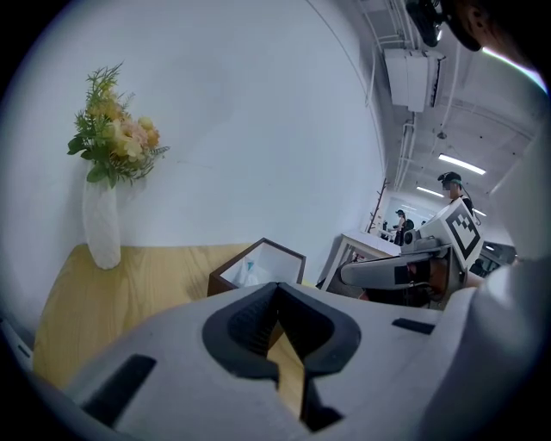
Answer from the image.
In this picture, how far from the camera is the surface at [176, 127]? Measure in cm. 22
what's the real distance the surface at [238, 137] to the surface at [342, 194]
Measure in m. 0.85
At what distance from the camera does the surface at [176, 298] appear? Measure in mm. 180
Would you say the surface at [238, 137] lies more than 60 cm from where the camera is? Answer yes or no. no
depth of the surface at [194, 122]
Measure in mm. 240
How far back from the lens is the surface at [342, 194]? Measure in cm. 92
